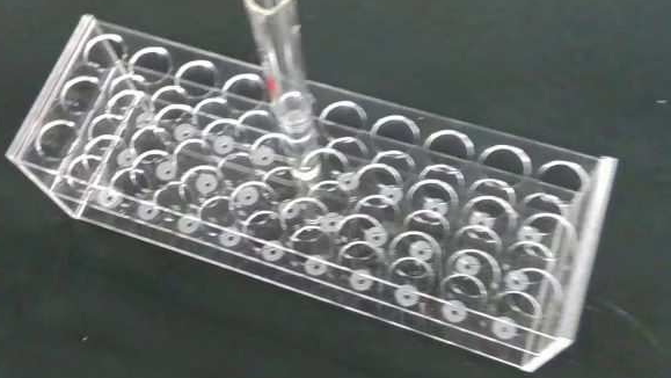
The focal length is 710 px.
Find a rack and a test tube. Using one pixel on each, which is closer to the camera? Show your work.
Rack: pixel (314, 220), depth: about 36.7 cm
Test tube: pixel (277, 68), depth: about 27.0 cm
Comparison: 27.0 < 36.7
Closer to the camera: test tube
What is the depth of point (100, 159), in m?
0.378
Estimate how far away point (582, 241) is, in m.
0.282
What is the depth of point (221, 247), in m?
0.367
